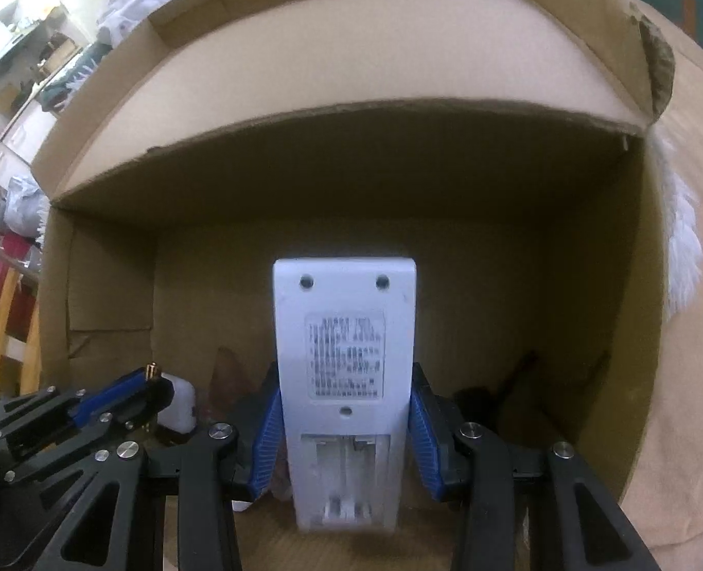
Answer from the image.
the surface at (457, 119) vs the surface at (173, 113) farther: The surface at (173, 113)
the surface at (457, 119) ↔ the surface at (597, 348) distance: 8.8 centimeters
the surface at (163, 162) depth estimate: 9.6 centimeters
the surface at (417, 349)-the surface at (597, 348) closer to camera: The surface at (597, 348)
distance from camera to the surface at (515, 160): 8.4 centimeters
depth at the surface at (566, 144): 6.6 centimeters
